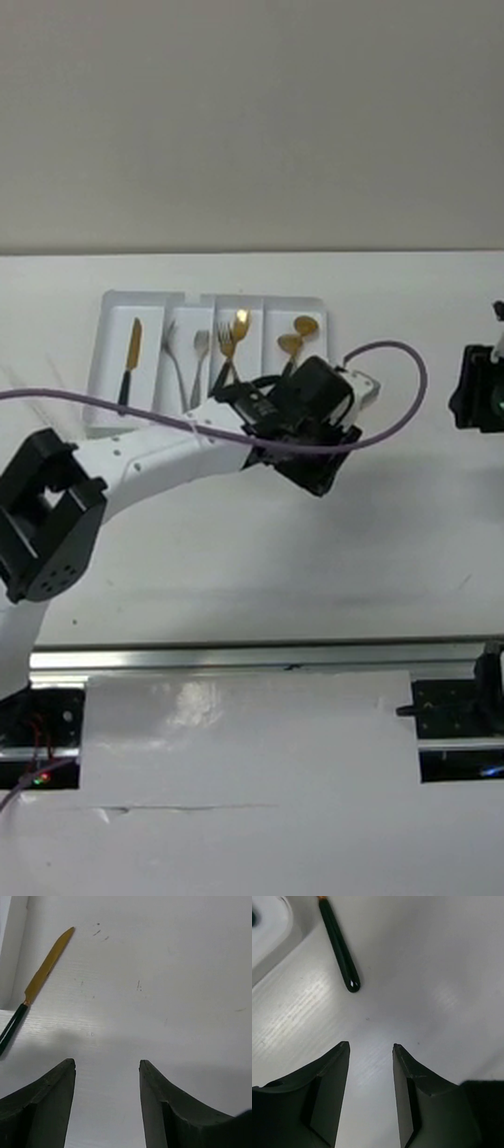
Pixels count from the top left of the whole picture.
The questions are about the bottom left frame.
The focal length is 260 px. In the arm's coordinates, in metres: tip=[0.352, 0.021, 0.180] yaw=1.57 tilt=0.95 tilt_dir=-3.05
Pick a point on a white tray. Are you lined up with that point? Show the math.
White tray: pixel (16, 947)
Going straight down, the gripper lands at: (130, 1058)
Gap right in the image ≈ -0.141 m
Gap up in the image ≈ 0.138 m
Image right, in the arm's axes = (cos(yaw), sin(yaw)) = (cos(1.57), sin(1.57)) = (0.001, 1.000)
Image up, in the arm's axes = (-sin(yaw), cos(yaw)) = (-1.000, 0.001)
Move = gap right · image right + gap up · image up = -0.141 · (0.001, 1.000) + 0.138 · (-1.000, 0.001) = (-0.138, -0.141) m
Target = tip + move = (0.352, 0.021) + (-0.138, -0.141) = (0.214, -0.120) m
Distance to move = √((-0.138)² + (-0.141)²) = 0.197 m
Lined up (within 0.02 m)? 0.197 ≥ 0.02, so no
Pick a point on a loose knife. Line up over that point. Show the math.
Loose knife: pixel (40, 978)
Going straight down, the gripper lands at: (130, 1058)
Gap right in the image ≈ -0.114 m
Gap up in the image ≈ 0.101 m
Image right, in the arm's axes = (cos(yaw), sin(yaw)) = (cos(1.57), sin(1.57)) = (0.001, 1.000)
Image up, in the arm's axes = (-sin(yaw), cos(yaw)) = (-1.000, 0.001)
Move = gap right · image right + gap up · image up = -0.114 · (0.001, 1.000) + 0.101 · (-1.000, 0.001) = (-0.101, -0.114) m
Target = tip + move = (0.352, 0.021) + (-0.101, -0.114) = (0.251, -0.093) m
Distance to move = √((-0.101)² + (-0.114)²) = 0.152 m
Lined up to begin with (within 0.02 m)? 0.152 ≥ 0.02, so no
